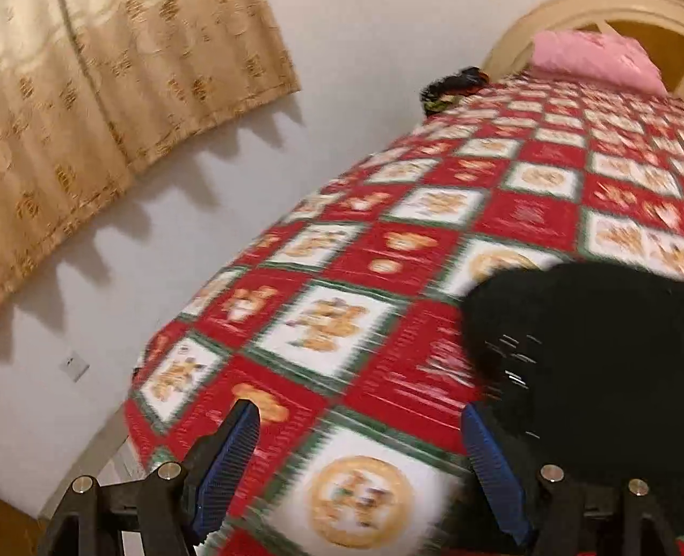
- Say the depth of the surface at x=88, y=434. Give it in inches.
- 33.7 inches
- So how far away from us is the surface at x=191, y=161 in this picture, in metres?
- 0.988 metres
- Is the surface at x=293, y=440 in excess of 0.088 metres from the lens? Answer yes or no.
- yes
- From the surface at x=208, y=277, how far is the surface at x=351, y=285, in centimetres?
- 98.7 centimetres
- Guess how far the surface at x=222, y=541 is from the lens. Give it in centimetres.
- 13.6 centimetres
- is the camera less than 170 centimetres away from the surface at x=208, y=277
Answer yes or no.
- yes
